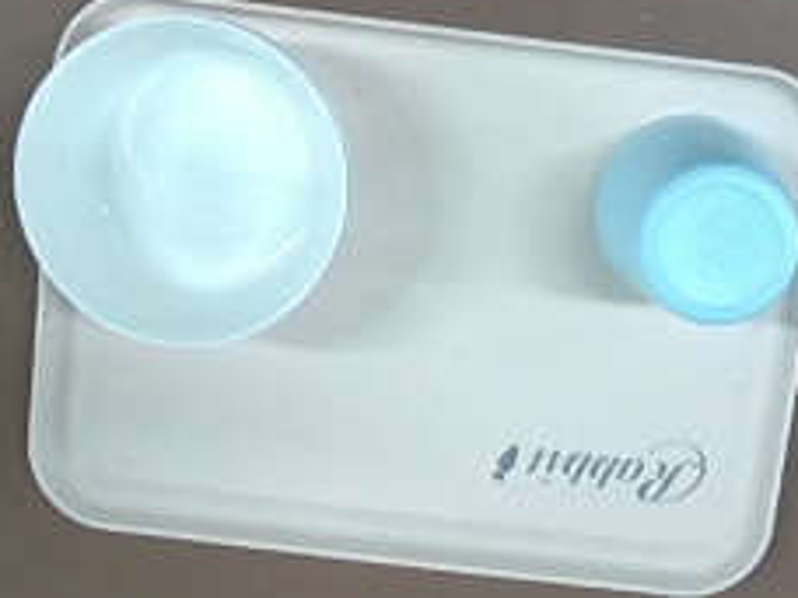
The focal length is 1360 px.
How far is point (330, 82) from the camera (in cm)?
53.8
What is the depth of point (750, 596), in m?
0.58
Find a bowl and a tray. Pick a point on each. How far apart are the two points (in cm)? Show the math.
Bowl: pixel (180, 159), depth ≈ 52.3 cm
Tray: pixel (467, 403), depth ≈ 56.3 cm
Gap in the image plane ≈ 14.8 cm
Depth gap = 56.3 − 52.3 = 4.0 cm
Straight-line distance = √(gap in the image plane² + depth gap²) = √(14.8² + 4.0²) = 15.3 cm
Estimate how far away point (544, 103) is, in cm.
54.0
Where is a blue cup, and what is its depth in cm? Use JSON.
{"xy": [694, 208], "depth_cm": 44.7}
